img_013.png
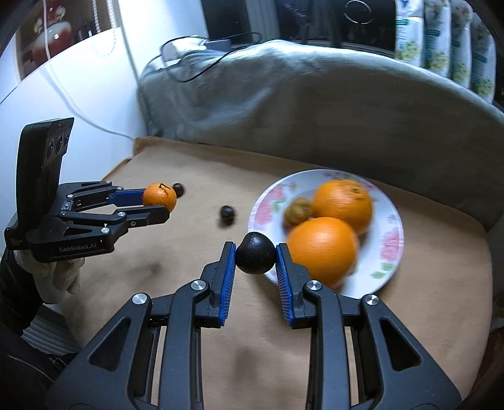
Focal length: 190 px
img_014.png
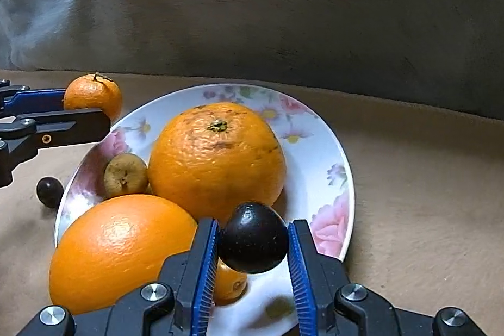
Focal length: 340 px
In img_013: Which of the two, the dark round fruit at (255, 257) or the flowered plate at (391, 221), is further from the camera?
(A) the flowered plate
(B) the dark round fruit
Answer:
A
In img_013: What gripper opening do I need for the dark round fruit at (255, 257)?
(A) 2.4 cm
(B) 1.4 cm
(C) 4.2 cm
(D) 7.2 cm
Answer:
A
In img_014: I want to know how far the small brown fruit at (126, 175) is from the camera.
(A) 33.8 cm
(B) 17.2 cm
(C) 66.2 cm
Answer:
B
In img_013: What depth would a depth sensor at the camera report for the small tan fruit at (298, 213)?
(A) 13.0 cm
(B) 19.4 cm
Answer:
B
